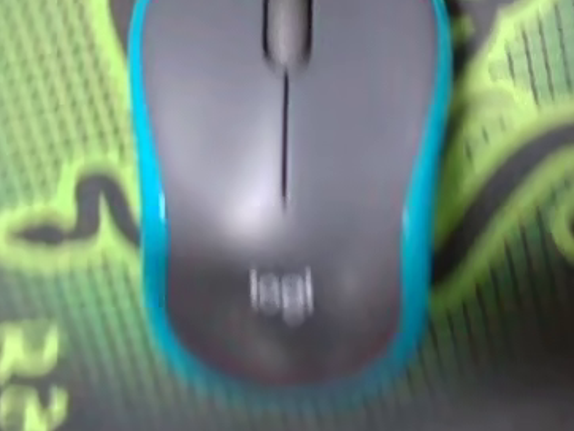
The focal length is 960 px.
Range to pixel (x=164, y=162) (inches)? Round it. Roughly 6 in.
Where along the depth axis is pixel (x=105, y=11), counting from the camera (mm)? Roughly 184 mm.
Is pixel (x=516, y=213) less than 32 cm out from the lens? Yes.
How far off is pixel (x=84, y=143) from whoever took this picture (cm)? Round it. Roughly 19 cm.
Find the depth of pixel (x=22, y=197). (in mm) Roughly 195 mm.
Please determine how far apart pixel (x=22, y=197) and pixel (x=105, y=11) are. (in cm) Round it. Roughly 4 cm.
